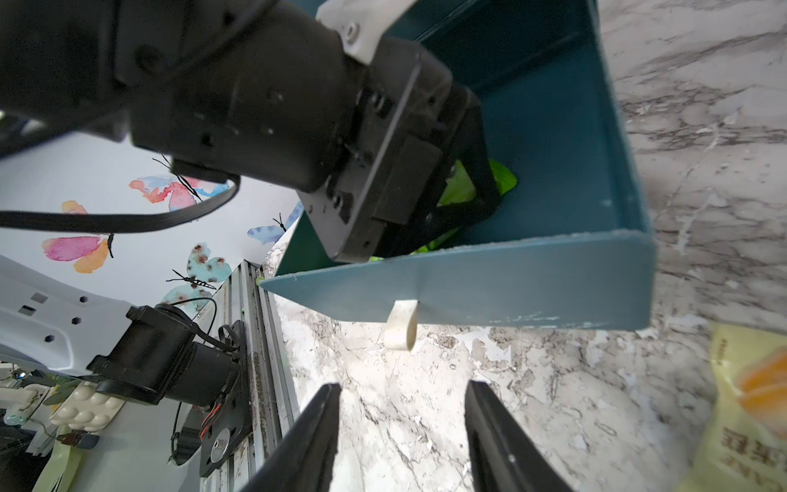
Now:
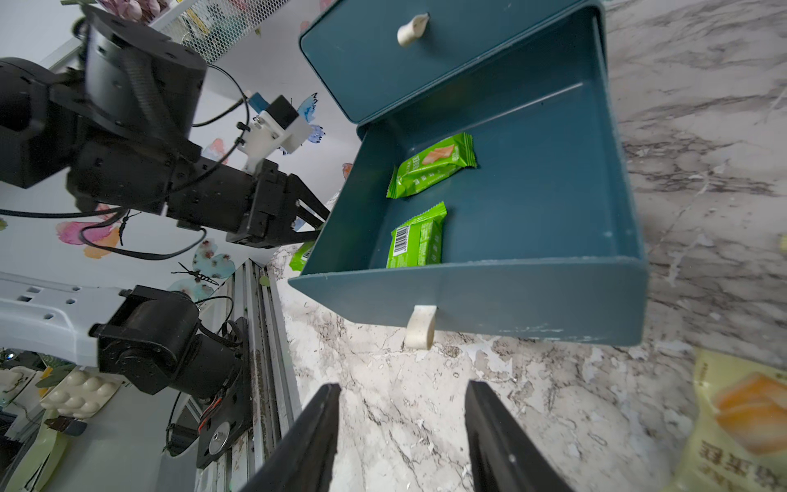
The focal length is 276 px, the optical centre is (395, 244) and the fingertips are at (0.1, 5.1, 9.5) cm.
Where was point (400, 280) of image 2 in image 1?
[376, 274]
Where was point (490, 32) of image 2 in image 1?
out of view
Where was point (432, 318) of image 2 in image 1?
[413, 314]
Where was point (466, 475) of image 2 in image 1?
[466, 473]
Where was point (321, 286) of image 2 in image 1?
[292, 288]
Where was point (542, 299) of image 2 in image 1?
[531, 286]
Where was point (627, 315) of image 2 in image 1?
[631, 296]
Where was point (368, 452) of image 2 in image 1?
[366, 453]
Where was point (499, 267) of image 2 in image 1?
[477, 253]
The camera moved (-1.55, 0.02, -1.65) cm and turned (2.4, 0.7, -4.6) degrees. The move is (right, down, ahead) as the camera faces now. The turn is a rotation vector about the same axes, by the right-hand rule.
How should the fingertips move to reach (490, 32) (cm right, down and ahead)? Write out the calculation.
In image 1: out of view, so can't triangulate
Estimated depth: about 17.2 cm
Right of the camera: about 5.9 cm
Down from the camera: about -12.4 cm
Offset = (right, down, depth) - fingertips = (5.9, -12.4, 17.2) - (0.1, 5.1, 9.5) = (5.8, -17.5, 7.7) cm
If I closed now, would that point be between the fingertips? no
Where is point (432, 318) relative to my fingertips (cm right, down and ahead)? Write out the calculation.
In image 1: (413, 314)
Lens distortion: small
Without the rotation = (413, 314) rotated by (-2.4, -0.7, 4.6) degrees = (404, 327)
Shift in x = 404 - 432 = -28 px
Pixels from centre = 404 - 395 = 9 px
Depth = (focal length * move right - pixels from centre * move ahead) / shift = (276 * (-1.55) - 9 * (-1.65)) / (-28) = (-427.8 - (-14.85)) / (-28) = -412.95 / (-28) = 14.7 cm
Right of the camera: about 2.0 cm
Down from the camera: about 3.7 cm
Offset = (right, down, depth) - fingertips = (2.0, 3.7, 14.7) - (0.1, 5.1, 9.5) = (1.9, -1.4, 5.2) cm
If I closed now, would that point be between the fingertips? no
